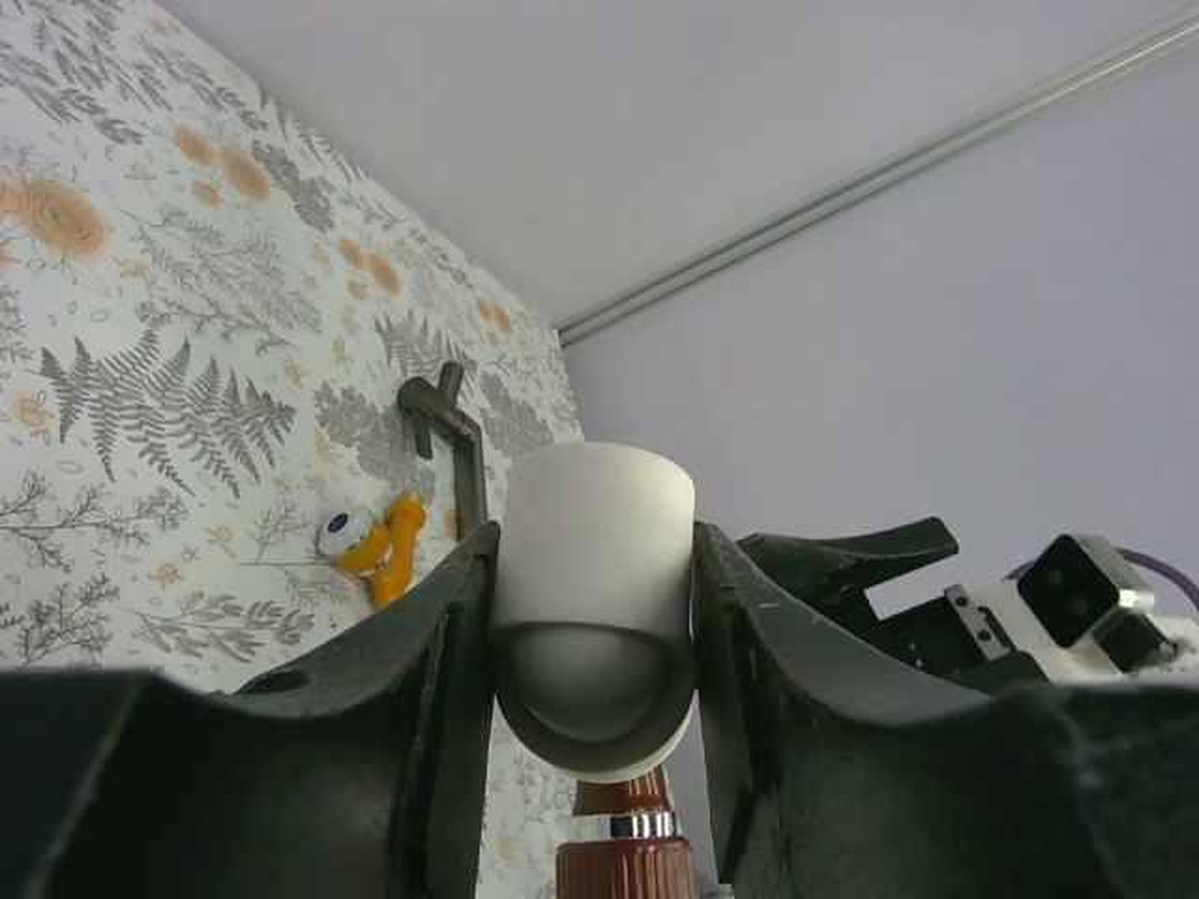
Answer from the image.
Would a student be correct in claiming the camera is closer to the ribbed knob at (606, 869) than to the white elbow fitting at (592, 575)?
no

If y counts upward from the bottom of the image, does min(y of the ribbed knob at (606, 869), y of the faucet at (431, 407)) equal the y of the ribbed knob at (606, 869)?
yes

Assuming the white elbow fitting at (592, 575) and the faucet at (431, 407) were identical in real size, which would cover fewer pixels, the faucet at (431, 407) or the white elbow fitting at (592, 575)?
the faucet

